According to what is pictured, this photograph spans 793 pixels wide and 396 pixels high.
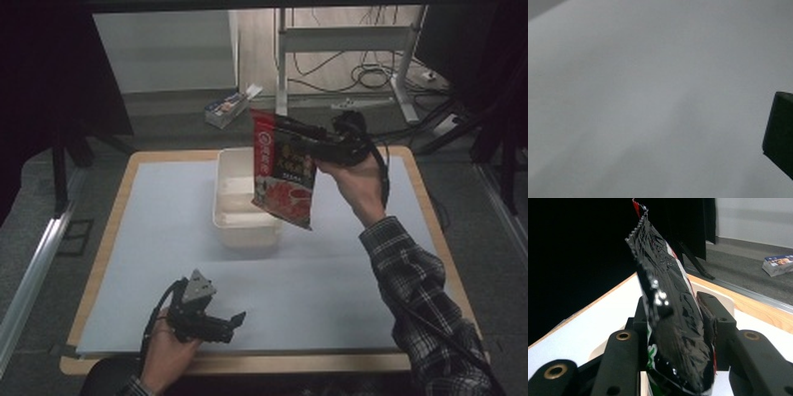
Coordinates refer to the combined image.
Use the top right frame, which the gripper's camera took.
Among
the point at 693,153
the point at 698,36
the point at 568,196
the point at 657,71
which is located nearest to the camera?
the point at 568,196

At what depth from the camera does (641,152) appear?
5.27 inches

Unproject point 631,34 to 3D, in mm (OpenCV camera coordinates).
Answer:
(-20, -43, 176)

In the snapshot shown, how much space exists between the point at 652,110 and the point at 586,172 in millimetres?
50

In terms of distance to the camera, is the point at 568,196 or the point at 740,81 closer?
the point at 568,196

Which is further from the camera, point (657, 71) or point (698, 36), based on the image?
point (698, 36)

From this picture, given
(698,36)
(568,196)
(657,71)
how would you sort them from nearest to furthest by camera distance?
(568,196) < (657,71) < (698,36)

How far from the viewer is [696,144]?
143 mm

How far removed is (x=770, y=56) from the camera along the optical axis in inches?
7.52

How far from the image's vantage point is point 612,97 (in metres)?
0.147

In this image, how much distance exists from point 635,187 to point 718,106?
69mm

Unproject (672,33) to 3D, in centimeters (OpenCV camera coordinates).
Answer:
(0.7, -4.5, 18.4)

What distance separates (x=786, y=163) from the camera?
8.9 cm

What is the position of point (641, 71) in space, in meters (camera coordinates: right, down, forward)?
(-0.012, -0.017, 0.161)

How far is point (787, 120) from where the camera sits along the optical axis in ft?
0.290

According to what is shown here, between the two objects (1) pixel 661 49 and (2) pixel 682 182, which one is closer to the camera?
(2) pixel 682 182

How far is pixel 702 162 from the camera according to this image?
13.9cm

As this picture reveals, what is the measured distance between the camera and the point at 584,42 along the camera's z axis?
0.538 ft

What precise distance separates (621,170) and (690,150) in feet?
0.125

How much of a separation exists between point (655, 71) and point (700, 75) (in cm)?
2.8

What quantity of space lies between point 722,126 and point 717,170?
2.7 centimetres

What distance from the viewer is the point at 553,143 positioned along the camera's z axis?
126mm

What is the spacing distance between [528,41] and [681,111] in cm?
10.4
